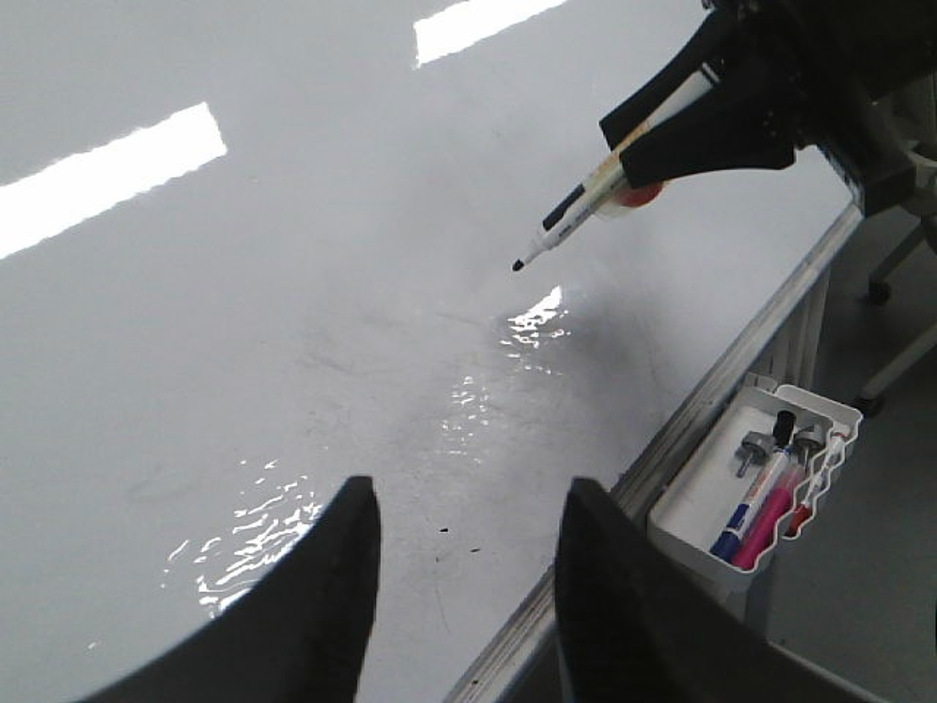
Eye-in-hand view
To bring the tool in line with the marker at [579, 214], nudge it right.
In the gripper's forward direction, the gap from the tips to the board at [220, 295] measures 22.2 centimetres.
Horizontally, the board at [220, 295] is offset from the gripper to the left.
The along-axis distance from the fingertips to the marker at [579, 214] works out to 26.1 centimetres.
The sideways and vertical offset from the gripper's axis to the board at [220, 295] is 11.2 centimetres left and 3.4 centimetres down.
